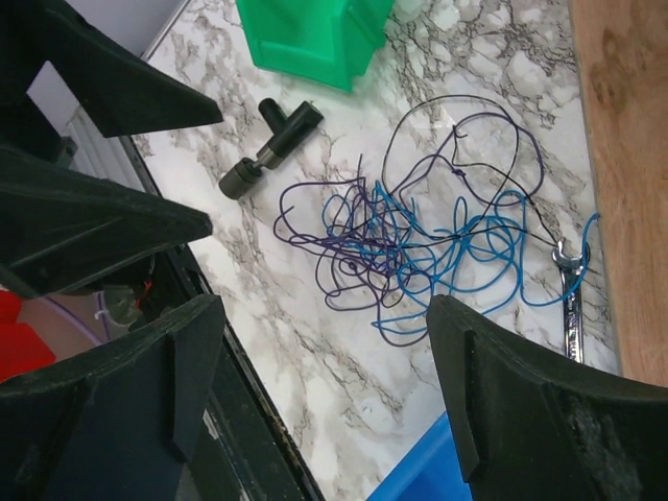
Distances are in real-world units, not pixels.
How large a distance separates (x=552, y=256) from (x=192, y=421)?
277 mm

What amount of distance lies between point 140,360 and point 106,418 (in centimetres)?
1.5

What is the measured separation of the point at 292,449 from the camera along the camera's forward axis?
0.405 m

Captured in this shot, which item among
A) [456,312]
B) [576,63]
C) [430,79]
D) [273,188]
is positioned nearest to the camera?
[456,312]

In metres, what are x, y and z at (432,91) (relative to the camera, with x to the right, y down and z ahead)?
(0.084, -0.141, 0.356)

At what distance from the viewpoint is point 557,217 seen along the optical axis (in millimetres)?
304

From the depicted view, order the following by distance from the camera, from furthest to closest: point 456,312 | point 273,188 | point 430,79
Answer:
1. point 273,188
2. point 430,79
3. point 456,312

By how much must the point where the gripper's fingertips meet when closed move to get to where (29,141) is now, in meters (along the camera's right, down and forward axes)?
(-0.159, -0.080, 0.069)

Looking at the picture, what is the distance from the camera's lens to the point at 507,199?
0.321 meters

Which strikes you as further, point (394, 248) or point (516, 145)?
point (394, 248)

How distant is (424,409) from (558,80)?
0.281 metres

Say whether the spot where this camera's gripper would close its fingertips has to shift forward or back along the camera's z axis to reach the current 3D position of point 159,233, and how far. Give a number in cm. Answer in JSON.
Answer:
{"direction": "forward", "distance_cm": 3.6}

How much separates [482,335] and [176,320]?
8.2 centimetres

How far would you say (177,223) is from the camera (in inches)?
7.25

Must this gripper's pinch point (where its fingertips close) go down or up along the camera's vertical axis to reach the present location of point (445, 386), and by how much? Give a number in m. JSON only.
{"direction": "down", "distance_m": 0.020}

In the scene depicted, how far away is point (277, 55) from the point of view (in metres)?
0.389

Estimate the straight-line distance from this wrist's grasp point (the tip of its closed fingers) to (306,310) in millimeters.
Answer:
256

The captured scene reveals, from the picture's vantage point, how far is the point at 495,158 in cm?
32.8

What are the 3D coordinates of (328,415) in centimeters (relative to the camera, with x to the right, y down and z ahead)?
(-0.8, 15.3, 38.3)

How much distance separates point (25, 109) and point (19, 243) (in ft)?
0.300

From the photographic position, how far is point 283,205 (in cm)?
42.3

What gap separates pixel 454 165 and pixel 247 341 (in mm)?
270

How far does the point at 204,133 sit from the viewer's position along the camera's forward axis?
485mm

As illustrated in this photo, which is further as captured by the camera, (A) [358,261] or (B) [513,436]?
(A) [358,261]

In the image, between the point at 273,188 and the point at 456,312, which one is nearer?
the point at 456,312

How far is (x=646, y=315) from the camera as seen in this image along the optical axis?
26.4cm

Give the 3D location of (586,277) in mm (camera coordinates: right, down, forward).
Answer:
(179, 18, 292)
